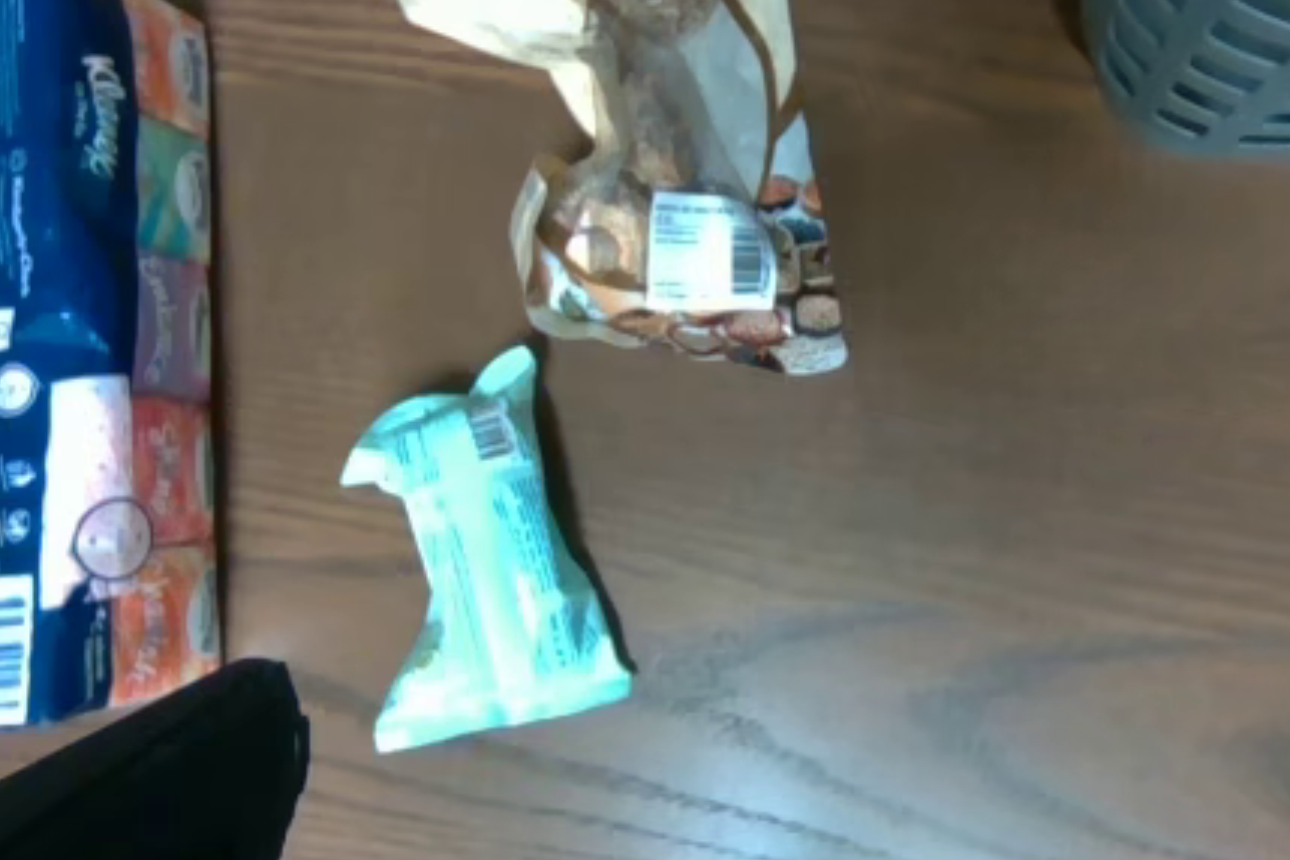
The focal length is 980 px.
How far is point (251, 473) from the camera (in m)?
0.379
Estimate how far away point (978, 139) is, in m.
0.366
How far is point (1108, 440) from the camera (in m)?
0.348
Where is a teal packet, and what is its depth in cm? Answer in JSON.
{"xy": [512, 663], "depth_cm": 32.8}
